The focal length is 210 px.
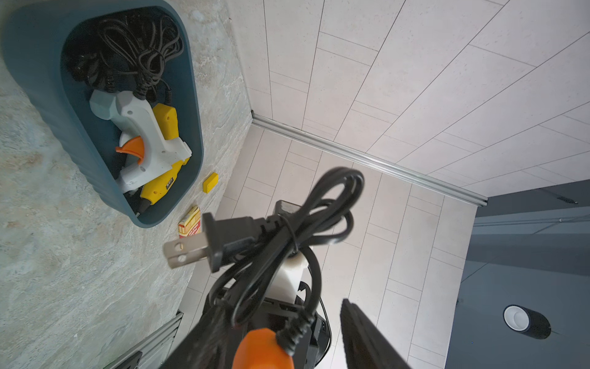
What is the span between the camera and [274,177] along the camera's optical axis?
2.723 ft

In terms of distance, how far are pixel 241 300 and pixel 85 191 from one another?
281 millimetres

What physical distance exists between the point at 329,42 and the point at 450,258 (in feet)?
2.810

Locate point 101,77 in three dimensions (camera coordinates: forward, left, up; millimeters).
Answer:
(210, 189, 111)

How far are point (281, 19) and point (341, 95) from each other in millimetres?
229

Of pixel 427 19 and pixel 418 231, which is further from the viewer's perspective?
pixel 418 231

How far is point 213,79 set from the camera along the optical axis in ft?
1.451

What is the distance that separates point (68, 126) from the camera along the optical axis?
0.577 ft

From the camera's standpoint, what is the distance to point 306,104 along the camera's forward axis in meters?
0.653

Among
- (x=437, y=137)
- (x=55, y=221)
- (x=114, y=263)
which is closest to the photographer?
(x=55, y=221)

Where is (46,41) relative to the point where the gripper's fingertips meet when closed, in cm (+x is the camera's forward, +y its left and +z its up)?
(4.6, 16.4, 14.9)

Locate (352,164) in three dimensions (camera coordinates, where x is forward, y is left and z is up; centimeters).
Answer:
(84.7, -26.9, 11.2)

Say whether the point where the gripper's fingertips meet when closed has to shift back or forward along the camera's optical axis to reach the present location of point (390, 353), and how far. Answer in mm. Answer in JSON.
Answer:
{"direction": "back", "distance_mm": 33}

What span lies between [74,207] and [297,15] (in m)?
0.473

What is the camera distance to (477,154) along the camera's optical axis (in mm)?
602

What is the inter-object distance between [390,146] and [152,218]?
0.719 meters

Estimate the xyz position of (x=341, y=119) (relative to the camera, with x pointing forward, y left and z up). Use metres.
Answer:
(0.666, -0.178, 0.224)

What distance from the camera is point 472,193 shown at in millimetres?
810

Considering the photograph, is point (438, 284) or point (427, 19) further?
point (438, 284)

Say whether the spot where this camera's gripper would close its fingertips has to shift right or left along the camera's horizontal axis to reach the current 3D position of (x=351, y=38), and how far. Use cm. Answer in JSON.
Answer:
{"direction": "right", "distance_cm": 13.0}

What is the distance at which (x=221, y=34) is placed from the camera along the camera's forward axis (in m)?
0.420

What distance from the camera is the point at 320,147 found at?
83.8cm

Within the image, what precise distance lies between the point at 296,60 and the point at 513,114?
49.7 centimetres

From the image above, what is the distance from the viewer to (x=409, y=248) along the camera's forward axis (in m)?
0.806

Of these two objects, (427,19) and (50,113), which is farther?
(427,19)

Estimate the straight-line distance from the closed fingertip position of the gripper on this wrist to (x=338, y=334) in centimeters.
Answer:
79.6

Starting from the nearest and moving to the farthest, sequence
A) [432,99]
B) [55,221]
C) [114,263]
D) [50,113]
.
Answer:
[50,113] → [55,221] → [114,263] → [432,99]
